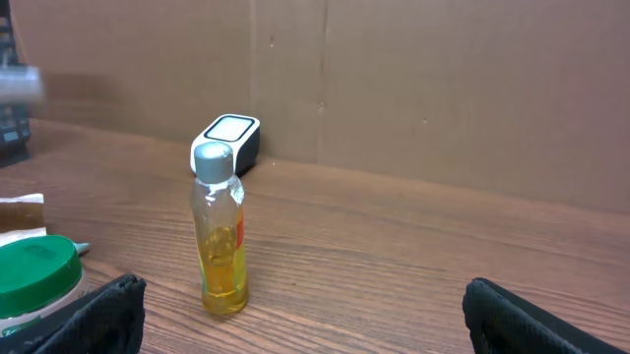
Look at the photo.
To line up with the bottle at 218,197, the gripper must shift left.
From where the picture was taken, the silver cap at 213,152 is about 25 cm away.
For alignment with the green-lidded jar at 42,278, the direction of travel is left.
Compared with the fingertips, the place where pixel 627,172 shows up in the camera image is higher.
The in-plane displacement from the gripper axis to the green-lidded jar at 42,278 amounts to 20 cm to the left and 9 cm down.
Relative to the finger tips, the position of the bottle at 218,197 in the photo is higher.
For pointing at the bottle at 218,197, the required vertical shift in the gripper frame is down.
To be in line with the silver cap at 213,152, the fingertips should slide 8 cm to the left.
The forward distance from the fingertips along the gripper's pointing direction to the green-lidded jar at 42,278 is 10 cm.
